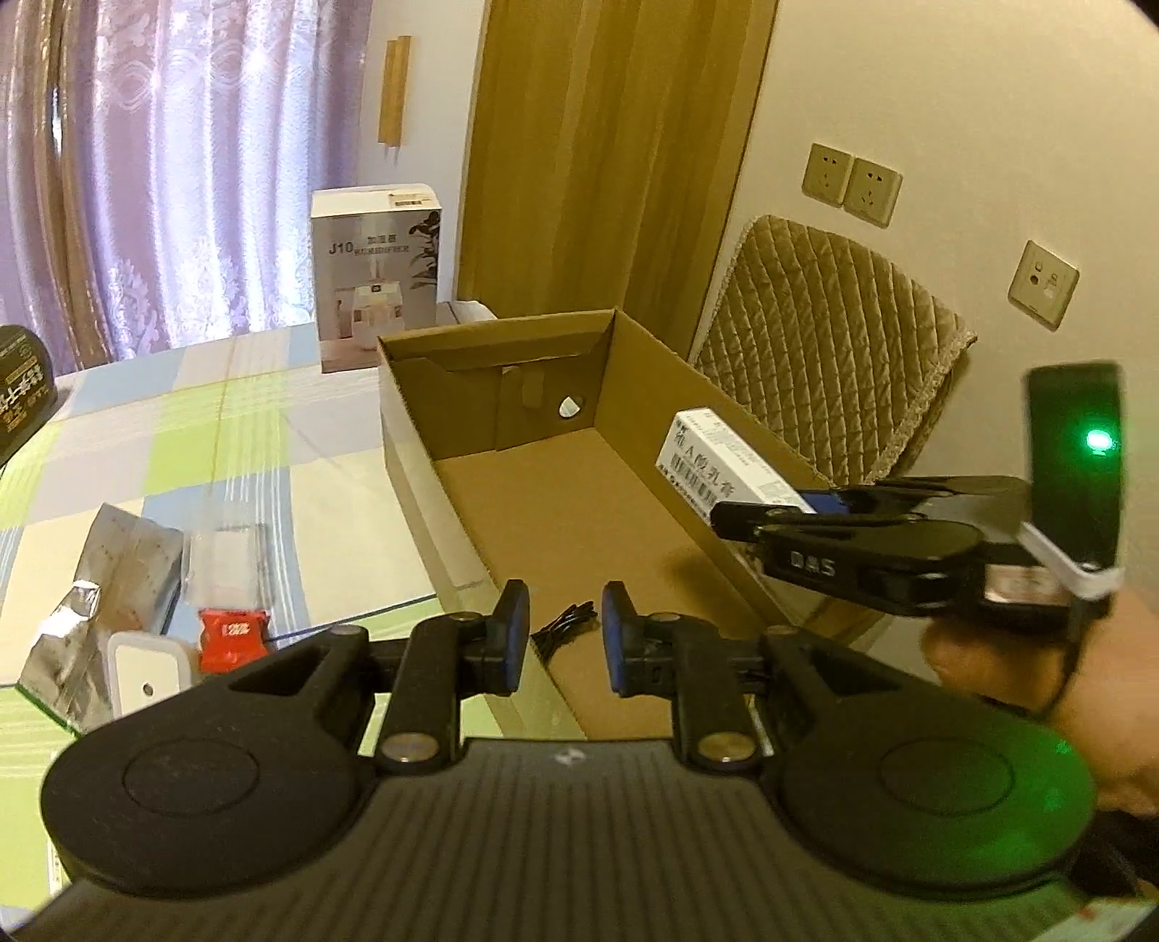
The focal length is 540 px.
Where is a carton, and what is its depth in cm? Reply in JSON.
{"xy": [725, 464], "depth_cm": 26.1}
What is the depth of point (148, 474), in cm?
38.6
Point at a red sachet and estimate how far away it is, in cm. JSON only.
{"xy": [232, 631], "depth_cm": 27.6}
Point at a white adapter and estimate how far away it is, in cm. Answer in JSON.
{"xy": [149, 674], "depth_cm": 22.2}
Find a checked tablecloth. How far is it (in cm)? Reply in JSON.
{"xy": [218, 406], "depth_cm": 47.5}
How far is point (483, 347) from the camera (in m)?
0.414
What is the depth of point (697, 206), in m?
0.837
